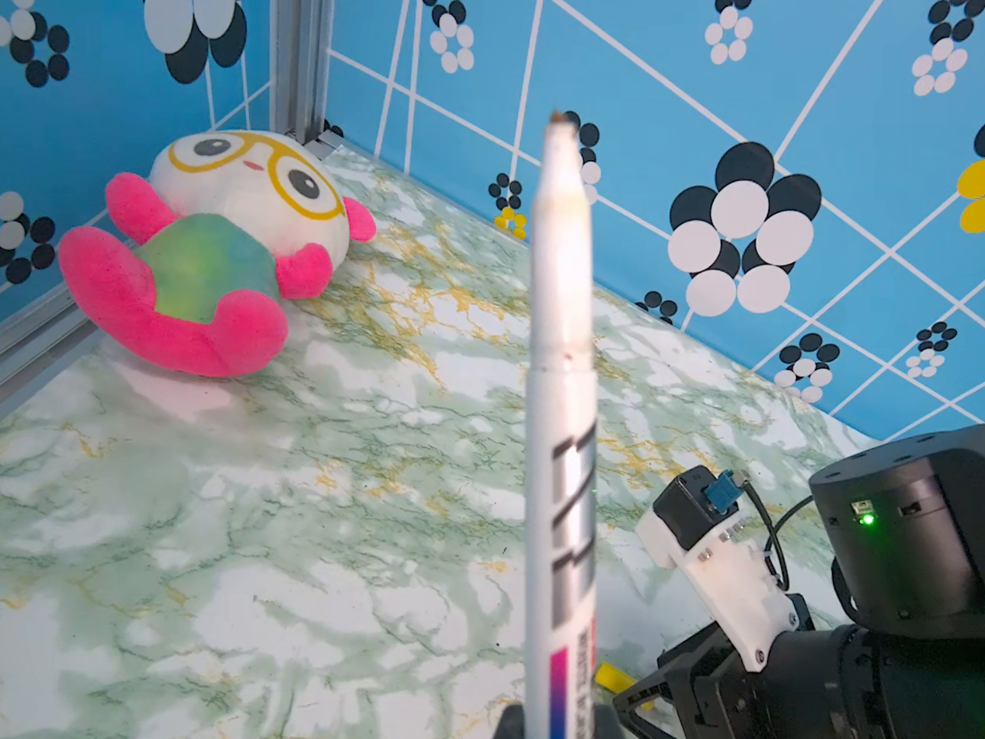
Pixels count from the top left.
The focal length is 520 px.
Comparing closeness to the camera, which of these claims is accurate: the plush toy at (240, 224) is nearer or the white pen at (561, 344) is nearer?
the white pen is nearer
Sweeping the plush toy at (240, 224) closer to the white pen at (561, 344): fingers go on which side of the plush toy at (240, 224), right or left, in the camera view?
left
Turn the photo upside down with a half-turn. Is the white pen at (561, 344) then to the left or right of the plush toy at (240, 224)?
left
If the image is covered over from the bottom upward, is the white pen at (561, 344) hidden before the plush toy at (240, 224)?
yes
